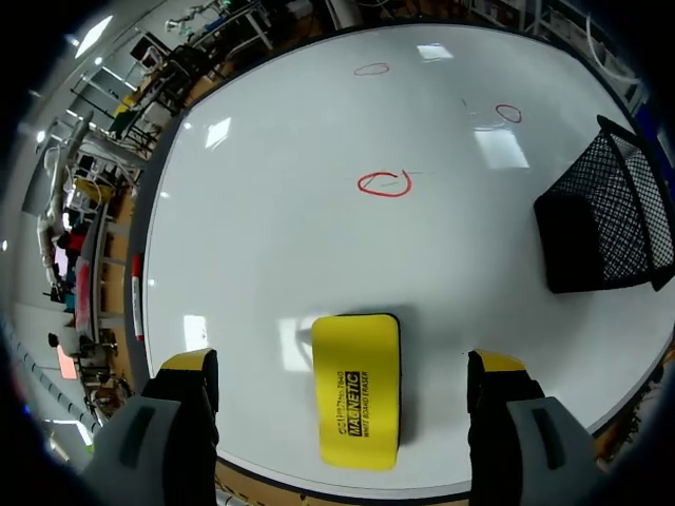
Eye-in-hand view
Question: How much farther from the viewer is the surface at (227, 177) than the surface at (404, 236)? Tell me briefly.
Answer: Looks like 2.6 inches.

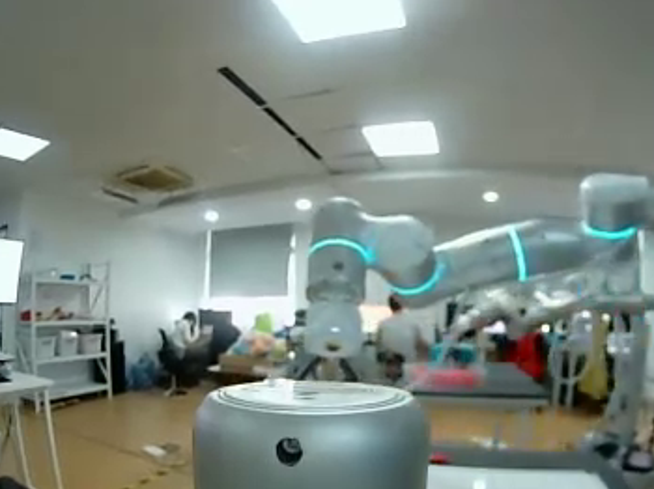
Question: How much farther from the viewer is the surface at (85, 389) than the surface at (258, 83)? Tell me briefly.
Answer: Looks like 49.4 inches.

